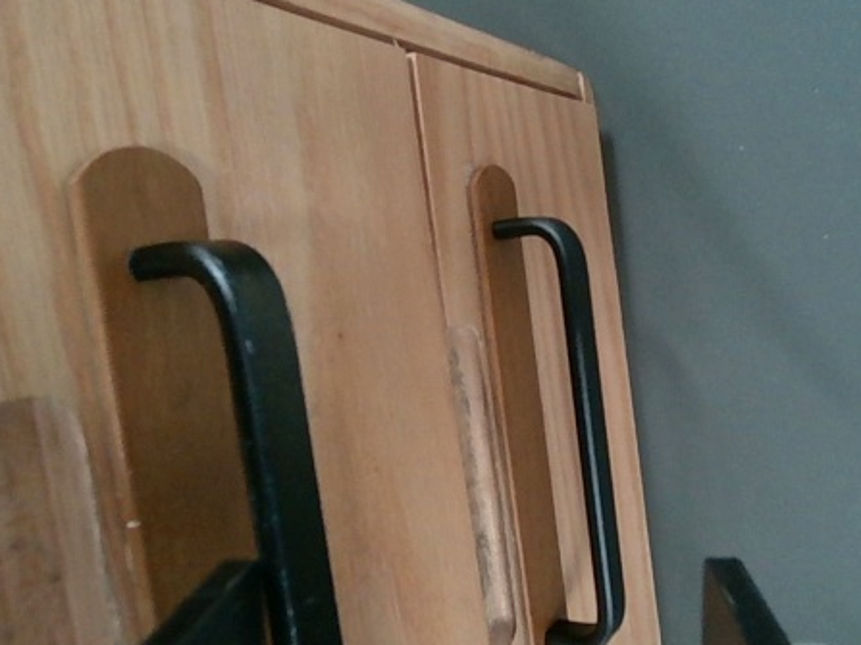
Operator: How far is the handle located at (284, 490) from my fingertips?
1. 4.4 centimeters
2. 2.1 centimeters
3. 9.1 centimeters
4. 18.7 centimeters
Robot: 1
